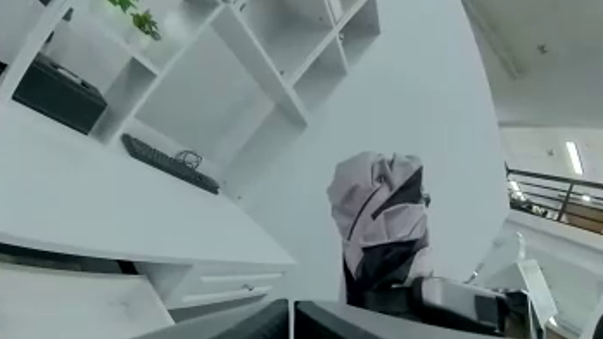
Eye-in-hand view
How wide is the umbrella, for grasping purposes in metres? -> 0.072
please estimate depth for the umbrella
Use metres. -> 0.185
